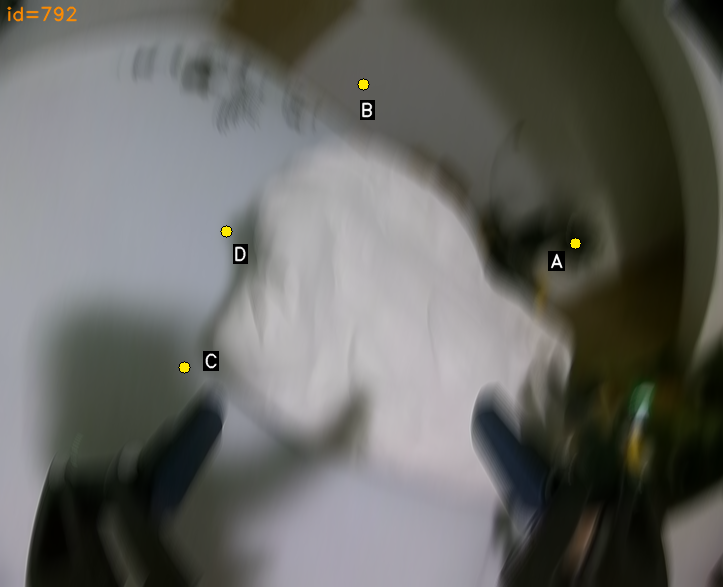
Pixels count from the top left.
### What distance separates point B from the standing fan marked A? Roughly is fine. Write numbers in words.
One hundred fifty-one centimetres

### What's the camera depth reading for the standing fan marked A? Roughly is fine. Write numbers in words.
One hundred forty-two centimetres

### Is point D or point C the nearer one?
Point C

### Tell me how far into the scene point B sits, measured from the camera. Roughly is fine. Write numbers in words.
One hundred thirty-one centimetres

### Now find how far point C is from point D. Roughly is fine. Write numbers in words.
Ten centimetres

